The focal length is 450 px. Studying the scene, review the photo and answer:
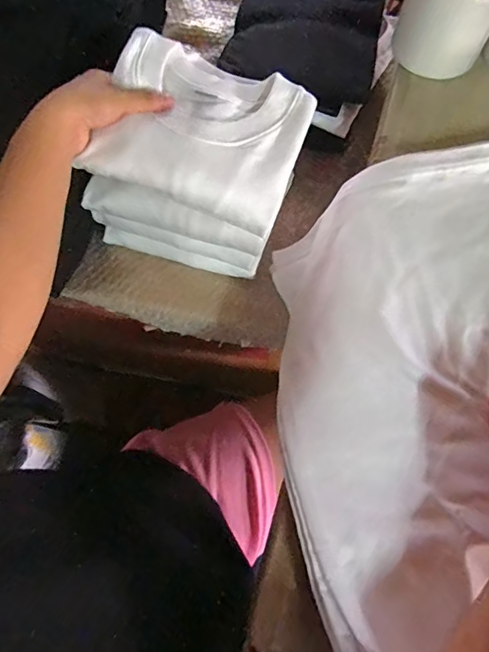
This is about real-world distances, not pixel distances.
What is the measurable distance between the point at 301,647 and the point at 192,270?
0.398 metres

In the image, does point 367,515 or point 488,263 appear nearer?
point 367,515

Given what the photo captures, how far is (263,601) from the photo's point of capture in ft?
1.230

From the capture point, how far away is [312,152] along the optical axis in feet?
2.089

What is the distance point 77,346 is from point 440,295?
2.436 ft

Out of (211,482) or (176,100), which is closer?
(176,100)

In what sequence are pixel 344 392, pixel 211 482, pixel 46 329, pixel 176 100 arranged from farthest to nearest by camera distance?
pixel 46 329 > pixel 211 482 > pixel 176 100 > pixel 344 392

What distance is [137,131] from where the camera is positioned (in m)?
0.425

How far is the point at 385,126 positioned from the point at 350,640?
20.14 inches

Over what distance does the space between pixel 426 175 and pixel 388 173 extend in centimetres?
4.0

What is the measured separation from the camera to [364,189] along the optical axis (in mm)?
483

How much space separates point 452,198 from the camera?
48.1cm

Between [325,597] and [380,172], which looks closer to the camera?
[325,597]

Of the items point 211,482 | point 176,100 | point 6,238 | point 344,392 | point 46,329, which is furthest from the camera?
point 46,329

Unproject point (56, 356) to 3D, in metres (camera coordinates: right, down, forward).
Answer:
(-0.388, 0.063, 0.935)

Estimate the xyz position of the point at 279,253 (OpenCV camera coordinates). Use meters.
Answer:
(0.043, -0.089, 0.554)

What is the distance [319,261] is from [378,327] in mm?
100

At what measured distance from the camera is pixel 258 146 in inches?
17.90

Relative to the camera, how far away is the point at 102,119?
1.379ft

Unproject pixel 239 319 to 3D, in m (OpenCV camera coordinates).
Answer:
(-0.006, -0.009, 0.549)

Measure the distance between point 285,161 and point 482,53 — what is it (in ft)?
1.065

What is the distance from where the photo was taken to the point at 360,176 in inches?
19.36

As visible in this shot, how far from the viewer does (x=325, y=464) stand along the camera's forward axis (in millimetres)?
388
